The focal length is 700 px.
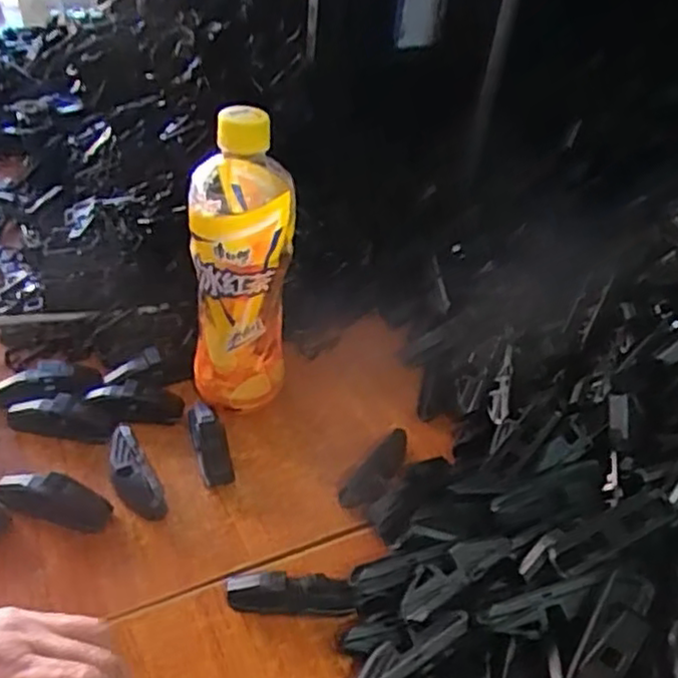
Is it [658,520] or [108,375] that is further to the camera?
[108,375]

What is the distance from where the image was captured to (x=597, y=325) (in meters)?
0.532

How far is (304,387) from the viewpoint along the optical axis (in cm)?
55.8

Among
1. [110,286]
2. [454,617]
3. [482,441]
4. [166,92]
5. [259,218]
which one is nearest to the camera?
[454,617]

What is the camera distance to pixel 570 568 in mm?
371

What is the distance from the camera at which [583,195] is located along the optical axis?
24.77 inches

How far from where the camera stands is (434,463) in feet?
1.574

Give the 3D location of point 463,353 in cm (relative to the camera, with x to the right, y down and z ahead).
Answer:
(10.0, 1.2, 56.5)

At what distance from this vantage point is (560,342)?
1.751 ft

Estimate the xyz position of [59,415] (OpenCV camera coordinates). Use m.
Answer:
(-0.192, 0.053, 0.485)

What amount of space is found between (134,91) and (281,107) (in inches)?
6.17

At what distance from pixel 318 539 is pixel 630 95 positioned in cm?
49.3

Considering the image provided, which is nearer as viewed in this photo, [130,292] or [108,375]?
[108,375]

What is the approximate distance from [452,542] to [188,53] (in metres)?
0.580

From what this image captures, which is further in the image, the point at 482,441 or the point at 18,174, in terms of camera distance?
the point at 18,174

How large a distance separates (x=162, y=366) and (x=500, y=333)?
263mm

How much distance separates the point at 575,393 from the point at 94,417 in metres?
0.337

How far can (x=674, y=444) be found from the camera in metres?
0.431

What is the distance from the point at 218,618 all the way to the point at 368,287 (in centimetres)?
33.4

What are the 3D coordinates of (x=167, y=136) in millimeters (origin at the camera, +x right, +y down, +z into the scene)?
(-162, -192, 667)

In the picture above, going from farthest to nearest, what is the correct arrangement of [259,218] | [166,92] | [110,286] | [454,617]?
[166,92] → [110,286] → [259,218] → [454,617]

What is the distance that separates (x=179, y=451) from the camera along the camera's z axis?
49.3cm

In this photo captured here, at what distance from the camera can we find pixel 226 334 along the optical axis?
18.82 inches
